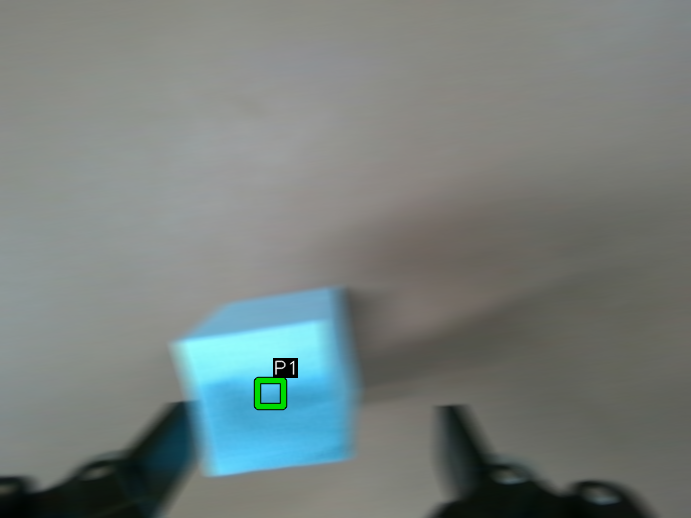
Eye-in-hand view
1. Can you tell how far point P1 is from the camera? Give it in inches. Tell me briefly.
Approximately 6.1in.
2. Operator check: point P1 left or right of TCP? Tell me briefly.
Confirmed: left.
